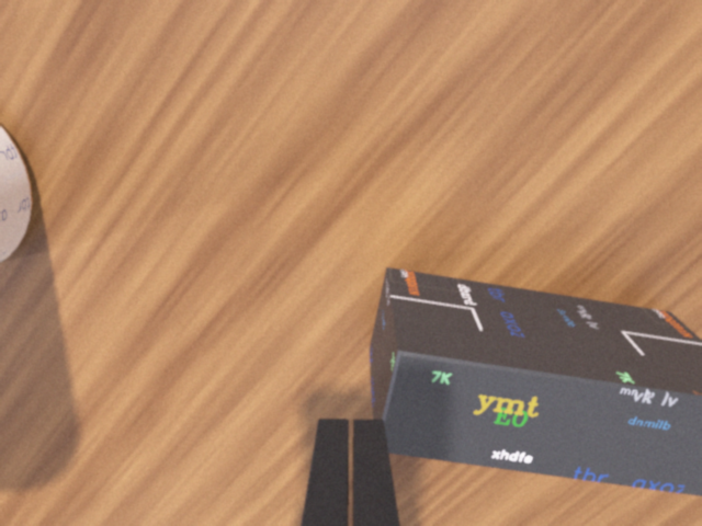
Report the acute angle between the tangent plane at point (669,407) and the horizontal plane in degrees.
0°

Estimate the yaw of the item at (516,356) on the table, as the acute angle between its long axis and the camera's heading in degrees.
81°

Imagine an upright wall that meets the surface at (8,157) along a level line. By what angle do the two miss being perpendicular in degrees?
90°

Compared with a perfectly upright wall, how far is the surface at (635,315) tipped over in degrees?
0°

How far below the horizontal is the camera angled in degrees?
67°

